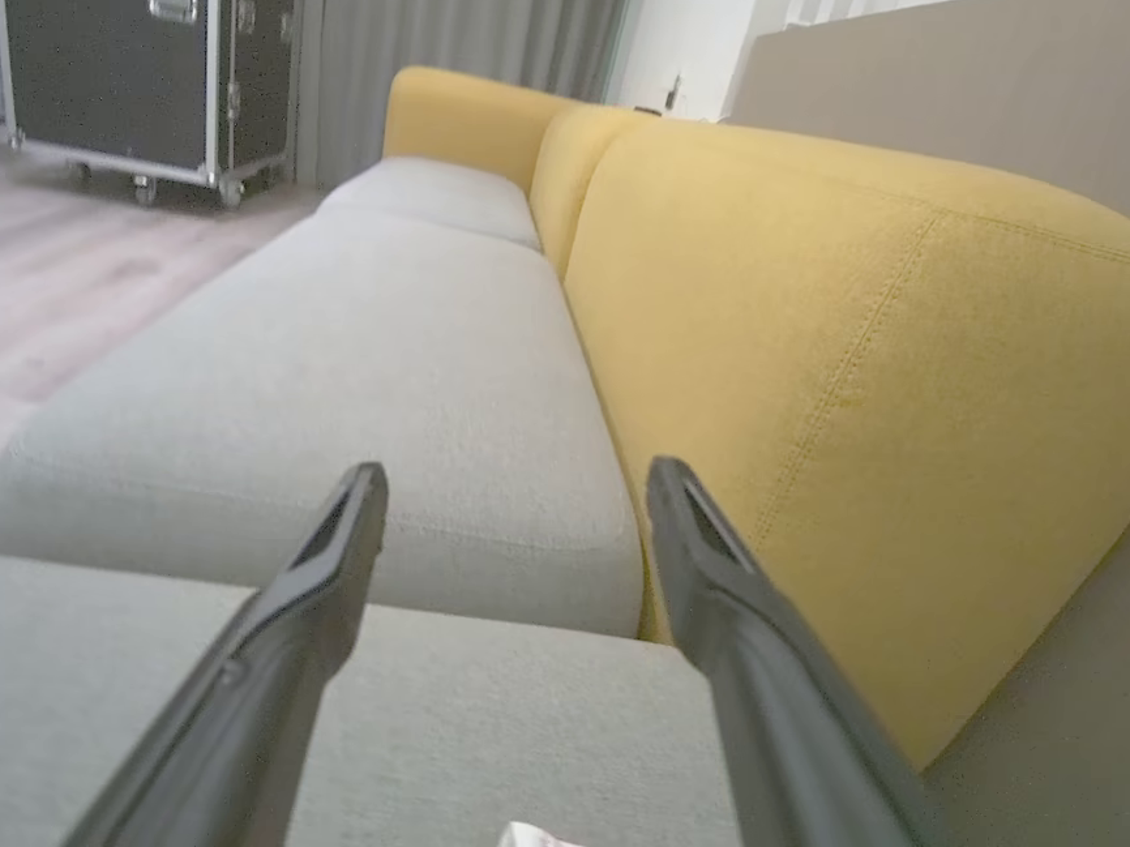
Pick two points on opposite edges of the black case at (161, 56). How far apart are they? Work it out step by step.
Physical span ≈ 107.0 cm
Endpoints: (3, 56), (292, 56)
Span in the image = 292 - 3 = 289 px
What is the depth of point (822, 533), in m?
0.47
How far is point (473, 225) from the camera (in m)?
1.53
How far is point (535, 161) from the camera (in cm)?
246.4
